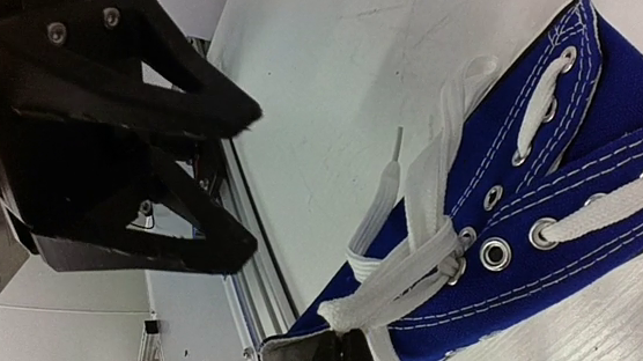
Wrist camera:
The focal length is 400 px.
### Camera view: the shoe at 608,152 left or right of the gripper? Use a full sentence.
Relative to the end effector, the shoe at 608,152 falls on the right.

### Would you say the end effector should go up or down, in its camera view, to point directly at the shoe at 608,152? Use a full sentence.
In the gripper's camera frame, the direction toward the shoe at 608,152 is up.

